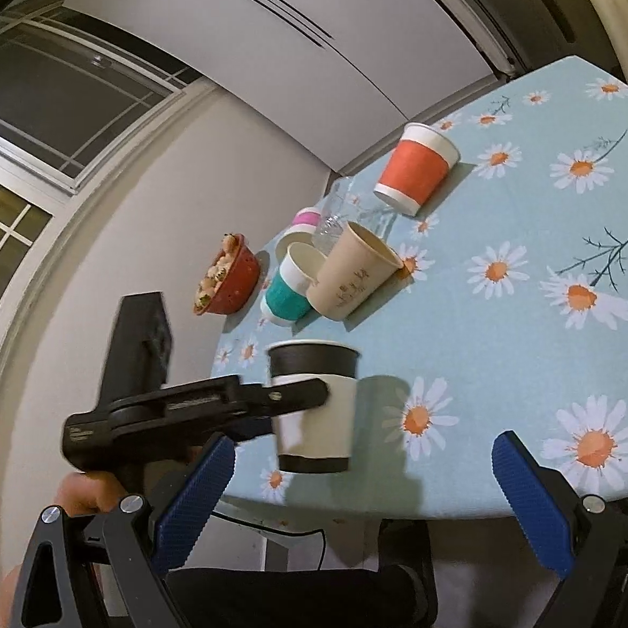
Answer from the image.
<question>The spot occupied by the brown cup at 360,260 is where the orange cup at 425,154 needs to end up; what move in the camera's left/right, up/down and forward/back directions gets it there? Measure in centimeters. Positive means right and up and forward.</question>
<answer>(-6.7, -12.0, -0.1)</answer>
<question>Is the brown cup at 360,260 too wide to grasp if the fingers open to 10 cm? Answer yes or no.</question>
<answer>no</answer>
